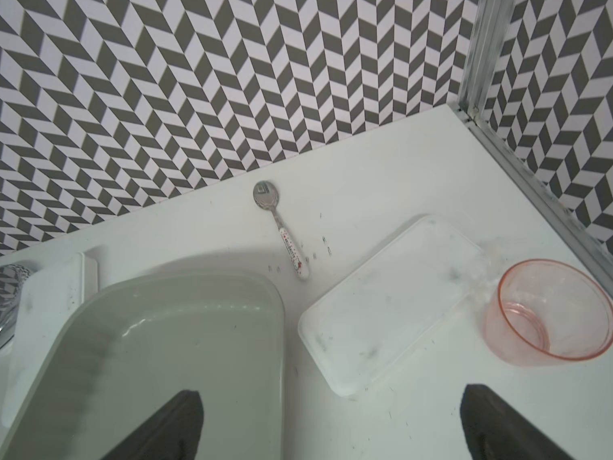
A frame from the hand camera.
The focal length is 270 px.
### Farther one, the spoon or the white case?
The spoon.

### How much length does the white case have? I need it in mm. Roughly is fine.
211mm.

